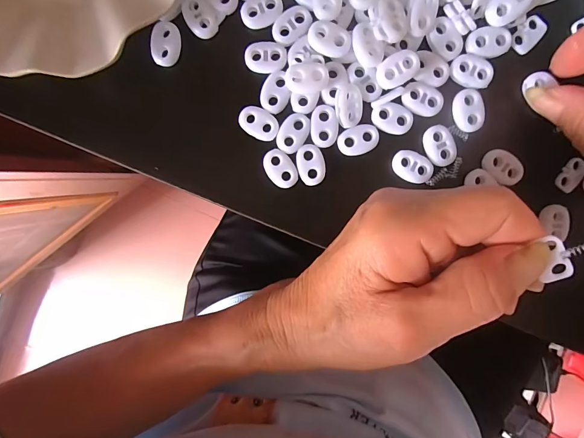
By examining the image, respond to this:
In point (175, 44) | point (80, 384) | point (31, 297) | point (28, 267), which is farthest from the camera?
point (31, 297)

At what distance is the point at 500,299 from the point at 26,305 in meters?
1.30

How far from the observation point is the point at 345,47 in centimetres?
17.6

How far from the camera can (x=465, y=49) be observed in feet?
0.60

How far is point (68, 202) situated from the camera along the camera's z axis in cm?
72.3

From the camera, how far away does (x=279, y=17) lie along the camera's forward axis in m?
0.18

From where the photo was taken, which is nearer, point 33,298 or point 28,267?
point 28,267

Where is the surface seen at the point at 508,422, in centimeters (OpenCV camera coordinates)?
(40.0, 37.7, 62.9)

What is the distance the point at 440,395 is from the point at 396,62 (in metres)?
0.29

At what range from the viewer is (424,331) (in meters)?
0.12

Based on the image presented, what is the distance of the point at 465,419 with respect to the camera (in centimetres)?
33.9

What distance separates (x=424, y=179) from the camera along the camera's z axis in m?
0.19

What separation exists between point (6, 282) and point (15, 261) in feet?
0.38

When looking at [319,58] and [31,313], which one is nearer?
[319,58]

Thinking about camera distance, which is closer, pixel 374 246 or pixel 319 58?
pixel 374 246

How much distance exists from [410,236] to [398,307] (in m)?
0.03

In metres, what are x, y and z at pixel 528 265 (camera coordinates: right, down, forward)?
(0.087, 0.017, 0.126)

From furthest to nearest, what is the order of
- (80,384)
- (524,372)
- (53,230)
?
1. (53,230)
2. (524,372)
3. (80,384)

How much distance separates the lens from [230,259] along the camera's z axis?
15.32 inches

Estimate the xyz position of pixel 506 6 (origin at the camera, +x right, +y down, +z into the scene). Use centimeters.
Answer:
(10.8, -10.7, 17.1)

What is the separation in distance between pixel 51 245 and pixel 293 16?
885 millimetres

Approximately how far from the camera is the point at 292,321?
15.8cm

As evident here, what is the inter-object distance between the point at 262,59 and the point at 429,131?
0.10m
